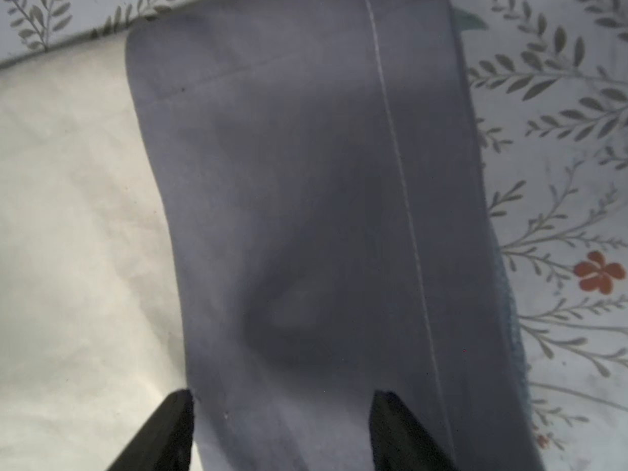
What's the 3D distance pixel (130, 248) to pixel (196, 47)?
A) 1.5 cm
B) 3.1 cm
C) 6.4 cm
C) 6.4 cm

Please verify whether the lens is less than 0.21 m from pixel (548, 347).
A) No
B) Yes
B) Yes

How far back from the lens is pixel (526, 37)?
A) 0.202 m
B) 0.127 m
B) 0.127 m

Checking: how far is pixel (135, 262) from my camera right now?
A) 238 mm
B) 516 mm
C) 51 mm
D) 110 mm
D) 110 mm

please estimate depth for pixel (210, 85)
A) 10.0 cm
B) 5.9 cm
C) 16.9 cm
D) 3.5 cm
A) 10.0 cm

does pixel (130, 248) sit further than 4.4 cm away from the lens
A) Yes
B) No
A) Yes

